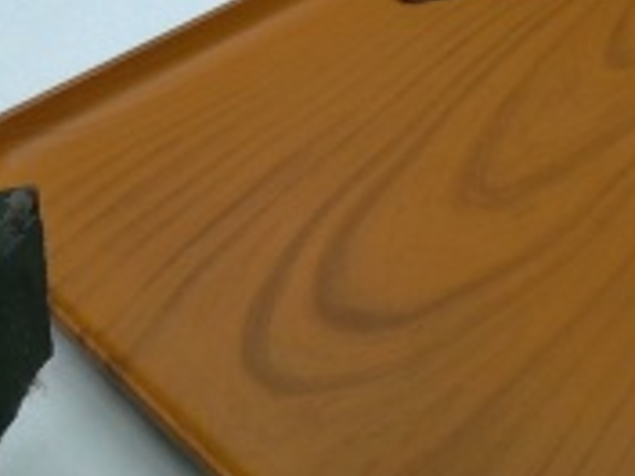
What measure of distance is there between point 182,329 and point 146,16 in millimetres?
156

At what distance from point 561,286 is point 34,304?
17.5 centimetres

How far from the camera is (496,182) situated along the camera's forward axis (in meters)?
0.259

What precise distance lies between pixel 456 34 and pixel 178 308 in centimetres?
17.1

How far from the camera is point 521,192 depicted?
0.842 feet

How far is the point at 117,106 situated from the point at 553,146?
0.498ft

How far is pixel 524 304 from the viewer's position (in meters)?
0.226

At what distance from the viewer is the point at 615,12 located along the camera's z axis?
0.337 meters

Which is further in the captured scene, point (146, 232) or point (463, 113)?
point (463, 113)

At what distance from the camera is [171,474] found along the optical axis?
0.186 meters

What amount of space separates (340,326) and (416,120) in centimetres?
9.3

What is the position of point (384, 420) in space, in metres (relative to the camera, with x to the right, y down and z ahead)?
(0.016, 0.045, 0.198)

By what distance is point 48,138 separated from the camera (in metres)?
0.251

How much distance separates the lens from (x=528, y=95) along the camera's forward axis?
0.959 feet

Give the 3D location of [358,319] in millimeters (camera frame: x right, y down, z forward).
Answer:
(11, 22, 217)

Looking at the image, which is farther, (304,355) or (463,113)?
(463,113)

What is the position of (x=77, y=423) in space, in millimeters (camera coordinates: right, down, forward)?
(-58, 45, 191)

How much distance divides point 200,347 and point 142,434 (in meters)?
0.027

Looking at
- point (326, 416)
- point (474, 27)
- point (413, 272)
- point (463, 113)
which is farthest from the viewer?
point (474, 27)

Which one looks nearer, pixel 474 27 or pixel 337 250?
pixel 337 250

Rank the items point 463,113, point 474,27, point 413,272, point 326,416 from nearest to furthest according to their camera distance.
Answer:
point 326,416
point 413,272
point 463,113
point 474,27

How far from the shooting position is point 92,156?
249mm

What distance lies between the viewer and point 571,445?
0.199 metres
